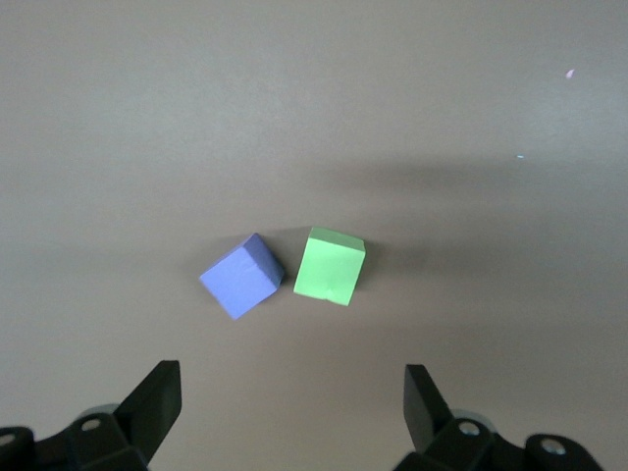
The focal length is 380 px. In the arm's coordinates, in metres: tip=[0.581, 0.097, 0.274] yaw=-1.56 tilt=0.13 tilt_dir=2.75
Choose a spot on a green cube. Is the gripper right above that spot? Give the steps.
Green cube: at (335, 255)
Where the gripper would land: (317, 256)
Error right in the picture ≈ 0.018 m
Error up in the picture ≈ 0.001 m
Picture right, in the arm's axes = (cos(yaw), sin(yaw)) = (cos(-1.56), sin(-1.56)) = (0.011, -1.000)
Picture up, in the arm's axes = (-sin(yaw), cos(yaw)) = (1.000, 0.011)
Move = error right * picture right + error up * picture up = 0.018 * (0.011, -1.000) + 0.001 * (1.000, 0.011) = (0.001, -0.018) m
Goal = tip + move = (0.581, 0.097) + (0.001, -0.018) = (0.582, 0.079) m
Distance to move = sqrt(0.001^2 + (-0.018)^2) = 0.018 m
Lined up (within 0.02 m)? 0.018 < 0.02, so yes
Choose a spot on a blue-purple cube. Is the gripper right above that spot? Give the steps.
Blue-purple cube: at (247, 274)
Where the gripper would land: (317, 256)
Error right in the picture ≈ -0.072 m
Error up in the picture ≈ -0.019 m
Picture right, in the arm's axes = (cos(yaw), sin(yaw)) = (cos(-1.56), sin(-1.56)) = (0.011, -1.000)
Picture up, in the arm's axes = (-sin(yaw), cos(yaw)) = (1.000, 0.011)
Move = error right * picture right + error up * picture up = -0.072 * (0.011, -1.000) + (-0.019) * (1.000, 0.011) = (-0.020, 0.072) m
Goal = tip + move = (0.581, 0.097) + (-0.020, 0.072) = (0.561, 0.169) m
Distance to move = sqrt((-0.020)^2 + 0.072^2) = 0.075 m
Lined up (within 0.02 m)? 0.075 >= 0.02, so no
